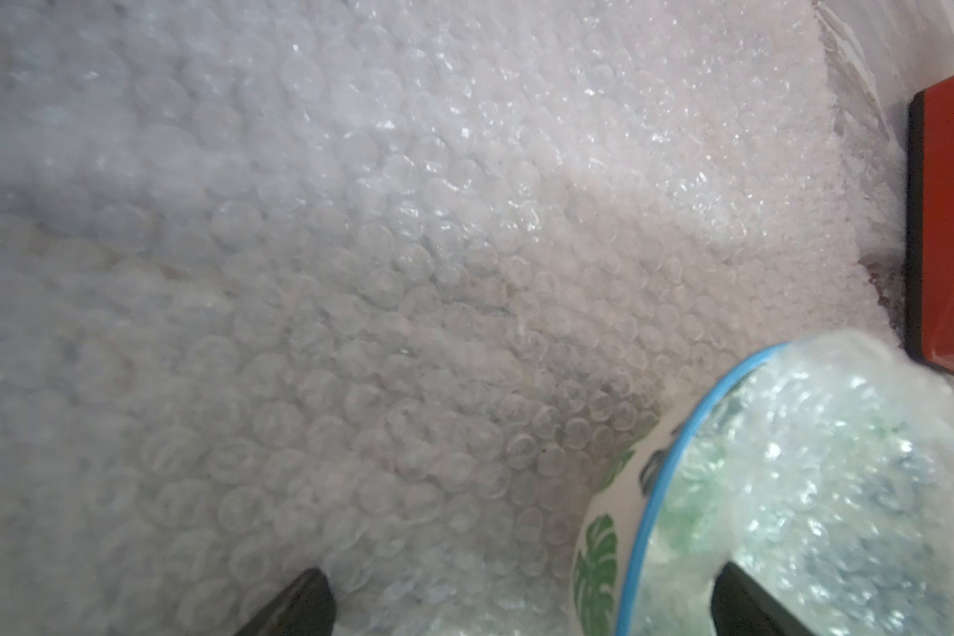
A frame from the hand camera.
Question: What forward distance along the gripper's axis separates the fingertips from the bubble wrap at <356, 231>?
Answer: around 0.045 m

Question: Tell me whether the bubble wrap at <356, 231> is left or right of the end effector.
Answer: left

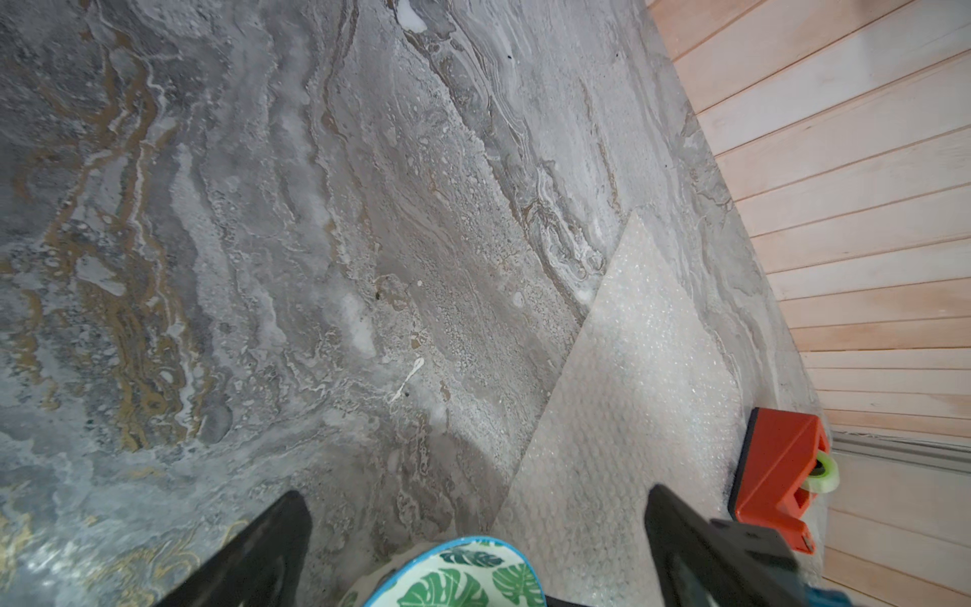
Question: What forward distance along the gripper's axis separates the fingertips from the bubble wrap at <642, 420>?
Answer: around 0.176 m

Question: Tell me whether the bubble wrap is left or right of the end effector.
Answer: right

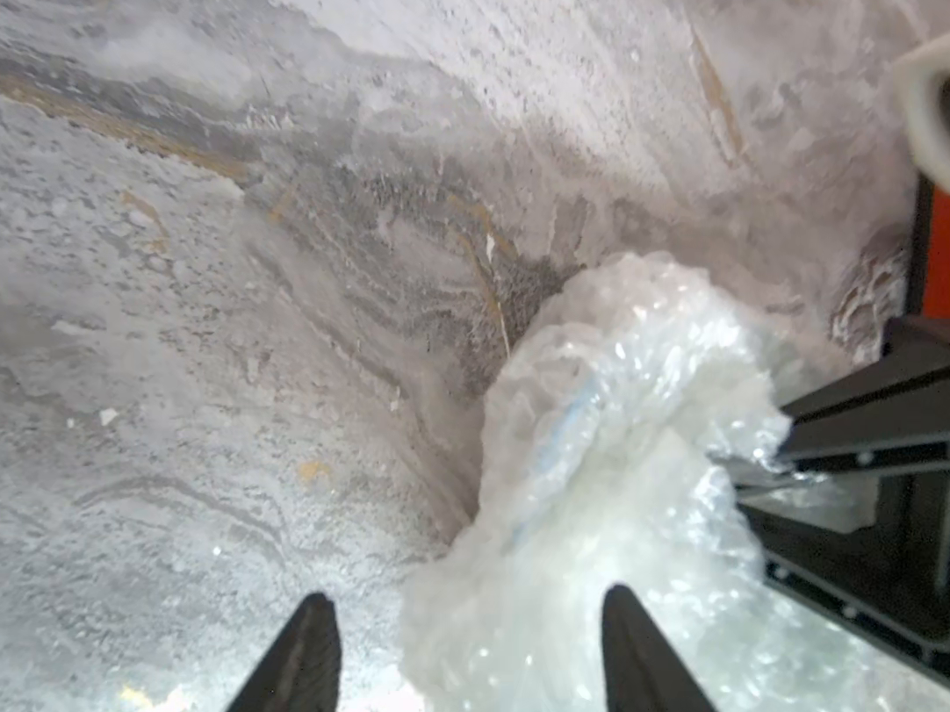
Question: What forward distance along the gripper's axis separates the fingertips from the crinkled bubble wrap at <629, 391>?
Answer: around 0.051 m

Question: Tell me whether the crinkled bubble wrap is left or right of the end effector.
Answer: right

